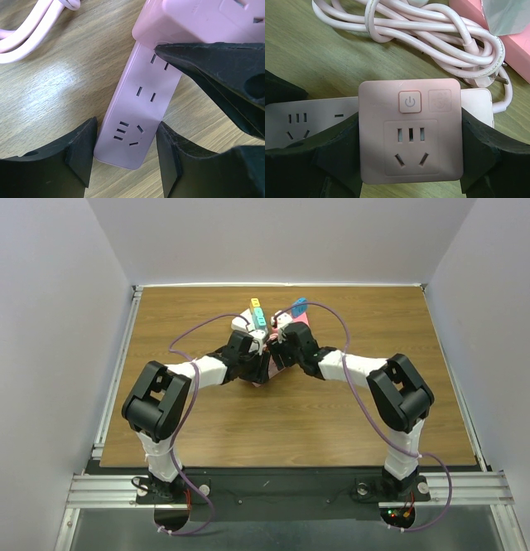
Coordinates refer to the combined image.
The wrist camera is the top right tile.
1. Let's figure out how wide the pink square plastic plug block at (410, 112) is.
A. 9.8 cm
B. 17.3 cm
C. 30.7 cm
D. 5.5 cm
D
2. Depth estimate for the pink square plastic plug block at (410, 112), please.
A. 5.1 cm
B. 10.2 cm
B
